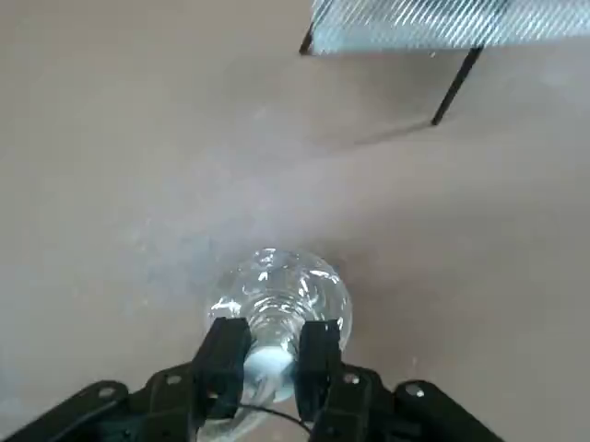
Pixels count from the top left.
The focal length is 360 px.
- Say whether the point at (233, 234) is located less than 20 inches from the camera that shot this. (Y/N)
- Y.
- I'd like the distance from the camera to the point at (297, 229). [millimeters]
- From the lens, the point at (297, 229) is about 273 millimeters away.
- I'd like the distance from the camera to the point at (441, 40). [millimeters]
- The camera is separated from the point at (441, 40) by 145 millimeters.
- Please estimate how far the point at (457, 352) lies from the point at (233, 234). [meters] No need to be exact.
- distance from the point at (457, 352) to the point at (233, 234) is roughly 0.19 meters
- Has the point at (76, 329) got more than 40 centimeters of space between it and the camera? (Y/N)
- N.
